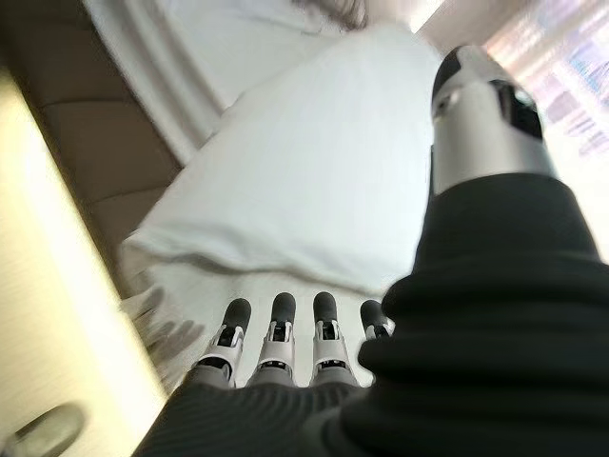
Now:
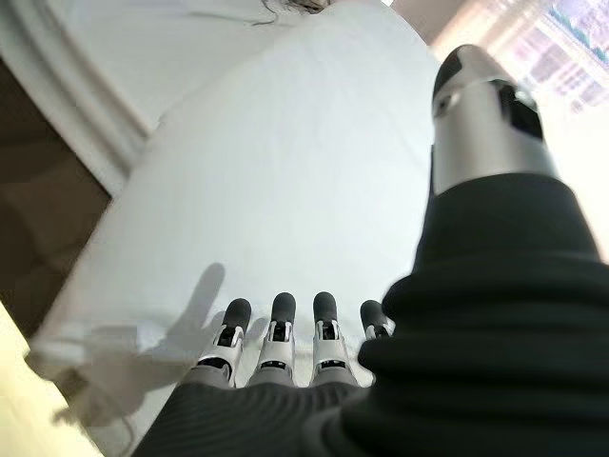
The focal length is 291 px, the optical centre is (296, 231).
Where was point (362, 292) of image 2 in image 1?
[377, 244]
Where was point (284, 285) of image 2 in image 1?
[321, 228]
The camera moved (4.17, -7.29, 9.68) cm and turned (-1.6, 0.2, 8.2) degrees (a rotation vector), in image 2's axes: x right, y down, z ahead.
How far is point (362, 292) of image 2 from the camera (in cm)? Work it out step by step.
In image 1: (377, 244)
Lens distortion: small
With the camera's turn undone = (377, 244) rotated by (1.6, -0.2, -8.2) degrees = (376, 224)
Parallax in y = 224 - 292 = -68 px
Pixels from centre = 224 - 231 = -7 px
Depth = (focal length * move down - pixels from centre * move ahead) / parallax = (291 * (-7.29) - (-7) * 9.68) / (-68) = (-2121.39 - (-67.76)) / (-68) = -2053.63 / (-68) = 30.2 cm
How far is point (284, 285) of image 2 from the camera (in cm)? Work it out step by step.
In image 1: (321, 228)
Lens distortion: small
With the camera's turn undone = (321, 228) rotated by (1.6, -0.2, -8.2) degrees = (319, 216)
Parallax in y = 216 - 285 = -69 px
Pixels from centre = 216 - 231 = -15 px
Depth = (focal length * move down - pixels from centre * move ahead) / parallax = (291 * (-7.29) - (-15) * 9.68) / (-69) = (-2121.39 - (-145.2)) / (-69) = -1976.19 / (-69) = 28.6 cm
